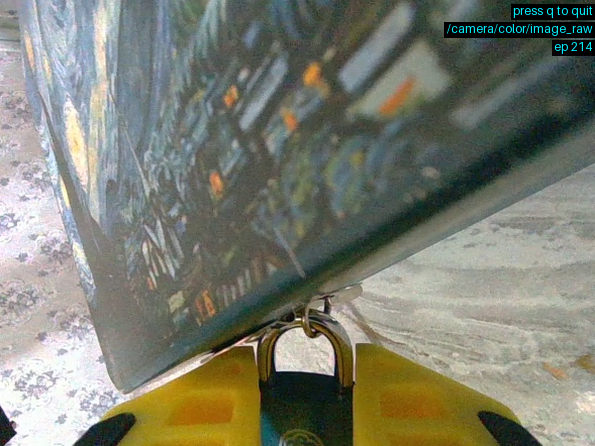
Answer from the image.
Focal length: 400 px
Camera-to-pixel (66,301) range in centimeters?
roughly 55.2 cm
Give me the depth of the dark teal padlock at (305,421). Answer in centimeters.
roughly 8.4 cm
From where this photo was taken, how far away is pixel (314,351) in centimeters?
roughly 16.8 cm
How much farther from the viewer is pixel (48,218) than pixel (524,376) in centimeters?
roughly 46.8 cm
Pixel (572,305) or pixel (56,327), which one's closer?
pixel (572,305)
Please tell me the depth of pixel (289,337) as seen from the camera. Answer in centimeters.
roughly 18.2 cm
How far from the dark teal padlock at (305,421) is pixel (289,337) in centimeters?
roughly 9.9 cm
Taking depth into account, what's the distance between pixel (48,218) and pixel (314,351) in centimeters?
roughly 54.2 cm
